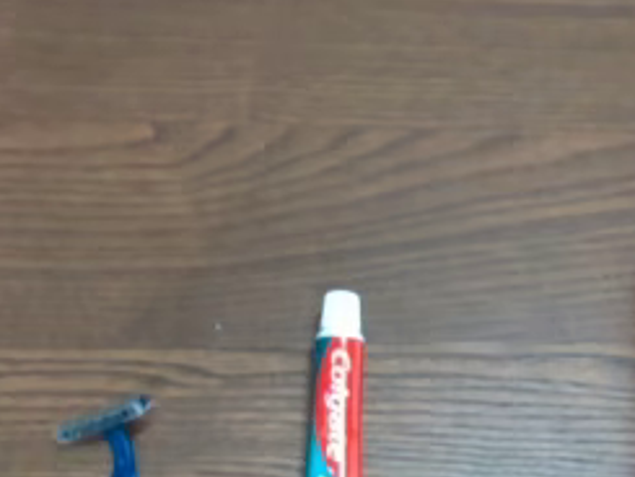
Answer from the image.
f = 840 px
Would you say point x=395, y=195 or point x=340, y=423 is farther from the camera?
point x=395, y=195
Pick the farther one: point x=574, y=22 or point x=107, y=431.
point x=574, y=22
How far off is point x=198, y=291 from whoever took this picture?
~393 millimetres
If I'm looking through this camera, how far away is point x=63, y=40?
~468 millimetres
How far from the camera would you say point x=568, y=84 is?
~450 millimetres
